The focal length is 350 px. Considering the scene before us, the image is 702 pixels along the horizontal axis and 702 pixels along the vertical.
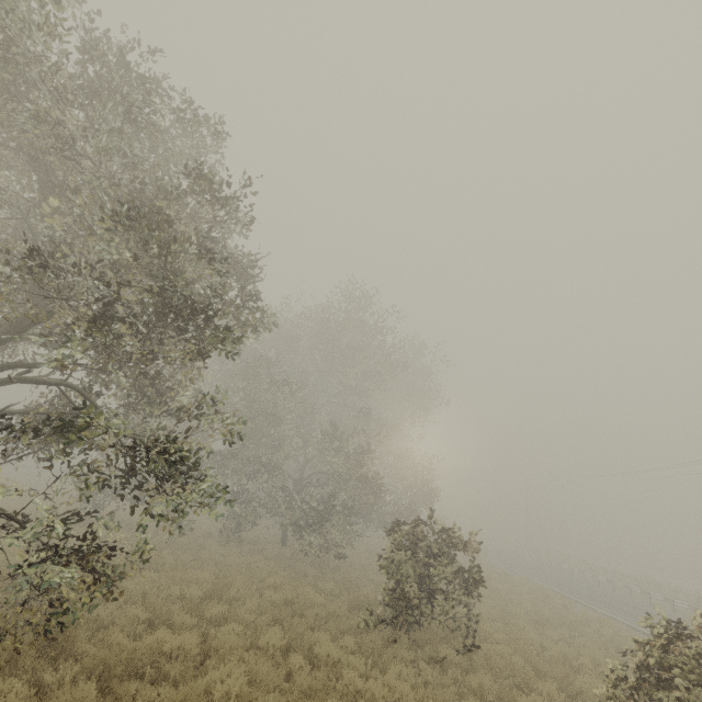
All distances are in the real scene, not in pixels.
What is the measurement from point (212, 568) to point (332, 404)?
14.2 m

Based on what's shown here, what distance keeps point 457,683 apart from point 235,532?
584 inches

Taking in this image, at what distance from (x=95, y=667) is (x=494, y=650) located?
396 inches

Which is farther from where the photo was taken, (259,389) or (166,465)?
(259,389)

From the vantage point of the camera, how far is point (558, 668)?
945cm

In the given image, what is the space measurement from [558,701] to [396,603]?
13.6 ft

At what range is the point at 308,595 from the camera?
1252 cm

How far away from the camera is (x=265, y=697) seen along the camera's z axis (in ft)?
21.0

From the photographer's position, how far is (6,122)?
22.4ft

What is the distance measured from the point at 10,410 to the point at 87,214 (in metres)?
4.67

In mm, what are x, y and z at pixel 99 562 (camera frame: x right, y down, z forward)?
(-4488, 3764, 6258)

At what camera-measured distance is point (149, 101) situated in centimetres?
693

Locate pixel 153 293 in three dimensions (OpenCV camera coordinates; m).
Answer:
(-3.09, -0.90, 5.48)

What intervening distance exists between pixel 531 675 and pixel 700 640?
12.9 feet

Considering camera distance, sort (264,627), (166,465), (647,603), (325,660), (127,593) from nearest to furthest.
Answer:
(166,465) → (325,660) → (264,627) → (127,593) → (647,603)

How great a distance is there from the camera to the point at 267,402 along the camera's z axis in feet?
64.6

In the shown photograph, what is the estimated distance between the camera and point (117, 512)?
870 inches

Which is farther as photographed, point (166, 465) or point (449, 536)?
point (449, 536)

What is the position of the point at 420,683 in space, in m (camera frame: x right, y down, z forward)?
(1.58, 7.55, 7.96)

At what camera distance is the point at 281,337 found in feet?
75.7

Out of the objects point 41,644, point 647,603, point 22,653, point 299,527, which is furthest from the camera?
point 647,603

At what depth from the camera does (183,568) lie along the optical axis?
13.5 meters

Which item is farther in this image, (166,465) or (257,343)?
(257,343)
